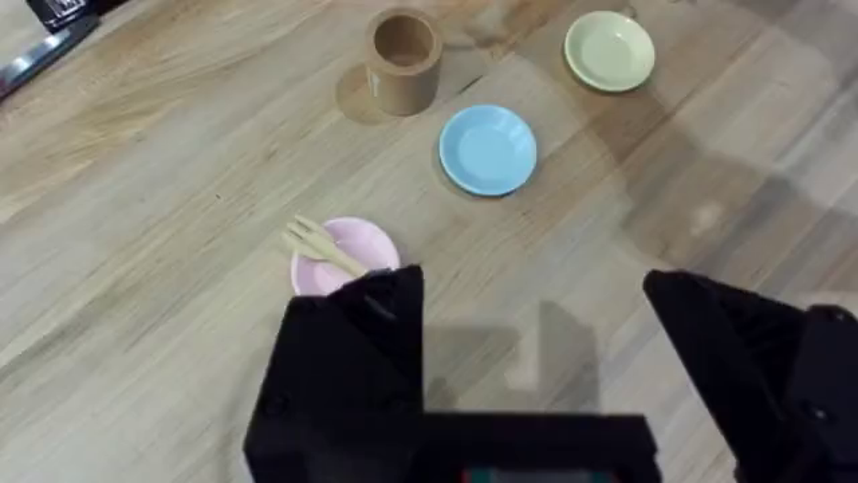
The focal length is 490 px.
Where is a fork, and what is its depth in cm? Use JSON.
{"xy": [318, 242], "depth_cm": 35.4}
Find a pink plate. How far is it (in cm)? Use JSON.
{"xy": [373, 244], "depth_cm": 36.8}
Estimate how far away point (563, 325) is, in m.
0.371
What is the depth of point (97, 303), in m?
0.350
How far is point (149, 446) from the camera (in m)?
0.329
